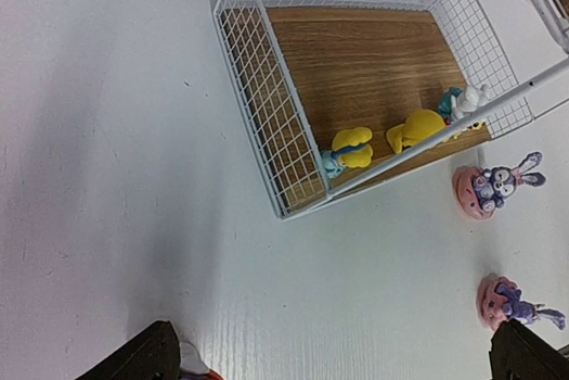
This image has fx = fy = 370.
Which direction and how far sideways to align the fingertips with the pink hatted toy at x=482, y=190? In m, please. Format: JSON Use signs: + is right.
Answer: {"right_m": 0.160}
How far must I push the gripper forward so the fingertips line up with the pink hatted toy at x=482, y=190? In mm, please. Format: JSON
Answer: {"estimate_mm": 269}
